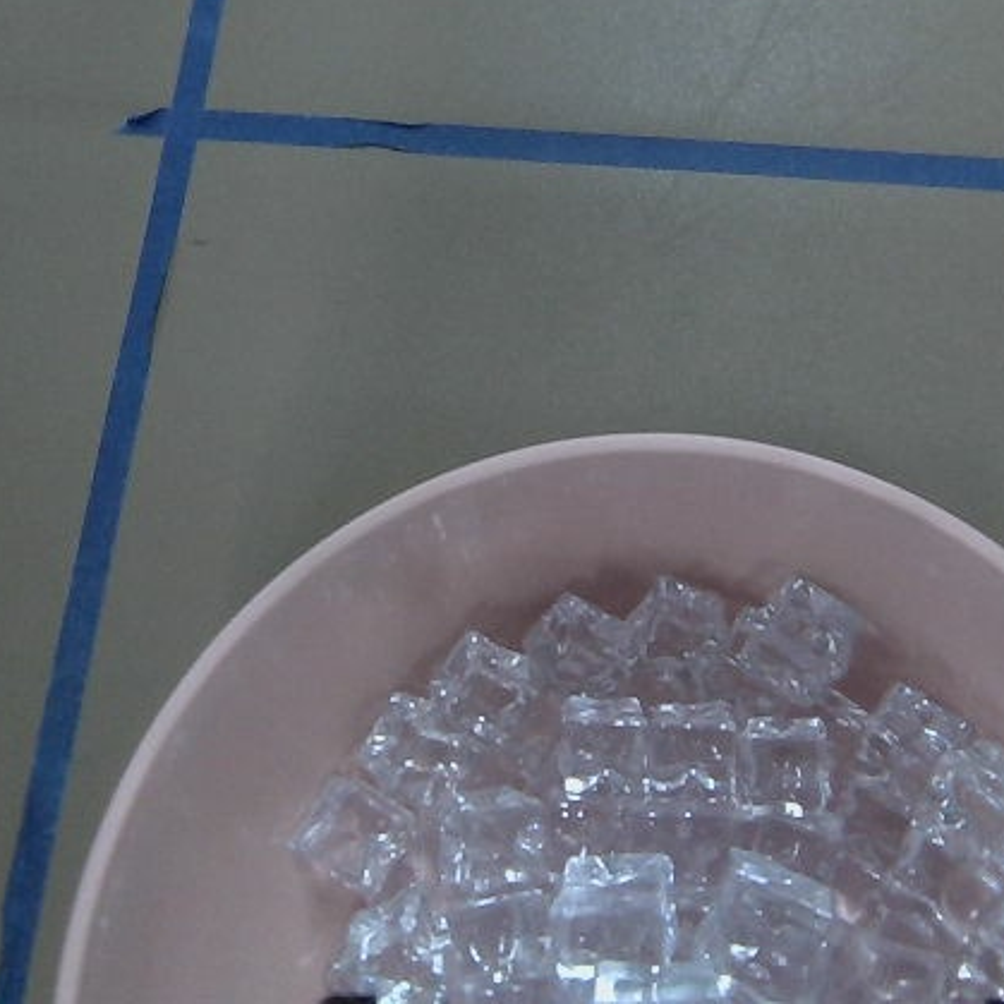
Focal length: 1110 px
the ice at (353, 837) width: 2.2 centimetres.
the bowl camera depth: 21.9 centimetres.
